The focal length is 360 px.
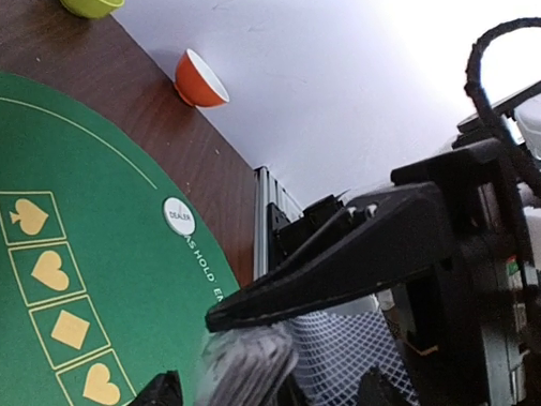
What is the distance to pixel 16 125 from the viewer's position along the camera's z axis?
0.831 ft

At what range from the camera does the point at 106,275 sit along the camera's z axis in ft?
0.892

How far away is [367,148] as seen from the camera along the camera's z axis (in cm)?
73.0

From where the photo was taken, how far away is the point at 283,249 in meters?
0.576

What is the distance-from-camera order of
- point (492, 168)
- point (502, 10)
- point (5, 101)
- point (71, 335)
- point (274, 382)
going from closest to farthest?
point (274, 382), point (492, 168), point (71, 335), point (5, 101), point (502, 10)

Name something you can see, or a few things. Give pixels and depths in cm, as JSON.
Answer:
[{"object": "orange bowl", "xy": [200, 77], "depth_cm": 53.3}]

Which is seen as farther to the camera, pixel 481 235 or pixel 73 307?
pixel 73 307

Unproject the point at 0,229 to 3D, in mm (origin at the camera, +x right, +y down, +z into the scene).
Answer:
(-188, 18, 203)

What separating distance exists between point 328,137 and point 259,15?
0.277 meters

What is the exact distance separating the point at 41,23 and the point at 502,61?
80.8cm

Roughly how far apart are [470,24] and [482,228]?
676mm

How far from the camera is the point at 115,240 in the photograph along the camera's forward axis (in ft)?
0.985

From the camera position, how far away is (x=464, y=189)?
0.098m

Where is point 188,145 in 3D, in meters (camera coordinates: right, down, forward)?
(-0.122, -0.086, 0.519)

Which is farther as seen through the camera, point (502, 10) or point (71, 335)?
point (502, 10)

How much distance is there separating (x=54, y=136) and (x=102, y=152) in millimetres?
60

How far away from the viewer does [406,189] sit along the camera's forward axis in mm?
100

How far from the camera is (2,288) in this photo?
0.185m
